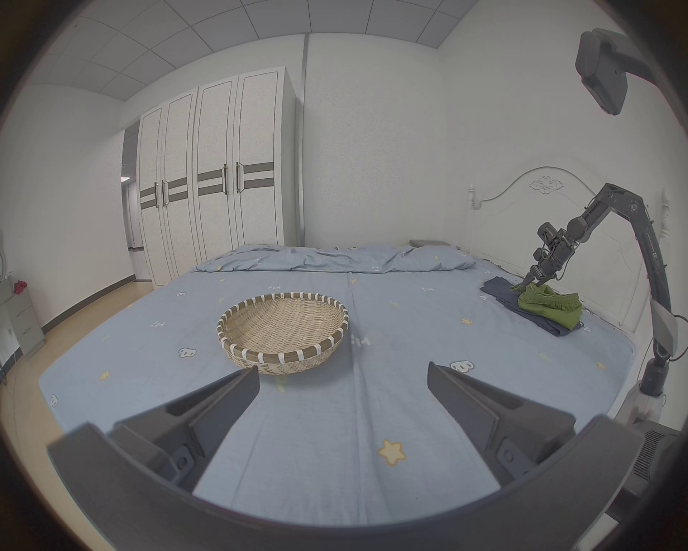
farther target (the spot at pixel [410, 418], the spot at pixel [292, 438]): the spot at pixel [410, 418]
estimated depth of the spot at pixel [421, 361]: 14 in
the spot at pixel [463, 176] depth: 56 in
